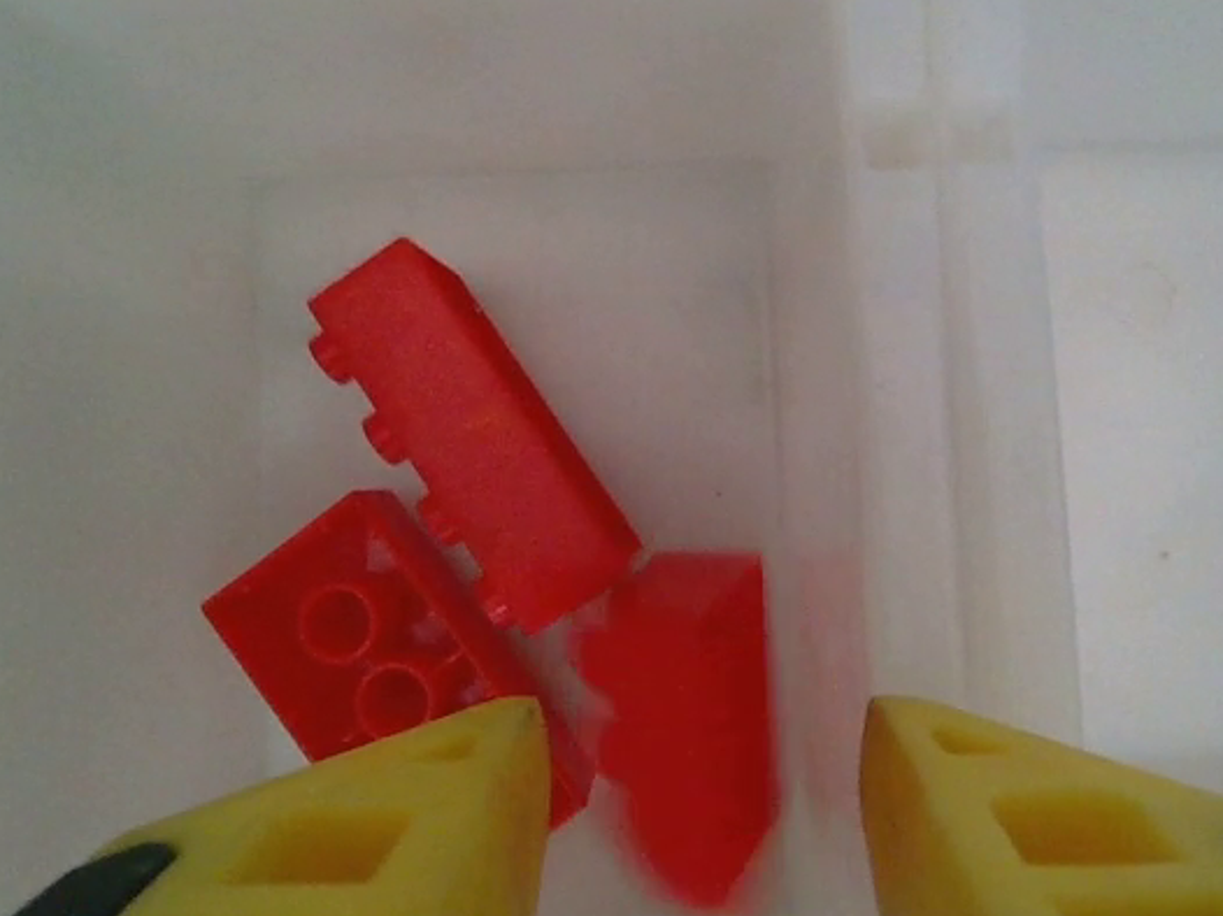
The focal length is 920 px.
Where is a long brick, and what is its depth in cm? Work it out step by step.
Position in the image: (468, 431)
Endpoints: (353, 268), (583, 604)
Span in the image = sqrt((583 - 353)**2 + (604 - 268)**2) = 407 px
Actual span ~ 6.3 cm
Distance = focal length * actual span / span in the image = 920 * 6.3 / 407 = 14.2 cm
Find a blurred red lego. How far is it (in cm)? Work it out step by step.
Position in the image: (689, 745)
Endpoints: (666, 554), (688, 904)
Span in the image = sqrt((688 - 666)**2 + (904 - 554)**2) = 351 px
Actual span ~ 5.5 cm
Distance = focal length * actual span / span in the image = 920 * 5.5 / 351 = 14.4 cm
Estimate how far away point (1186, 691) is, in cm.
16.9
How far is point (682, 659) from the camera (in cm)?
14.3
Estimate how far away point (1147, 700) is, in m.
0.169
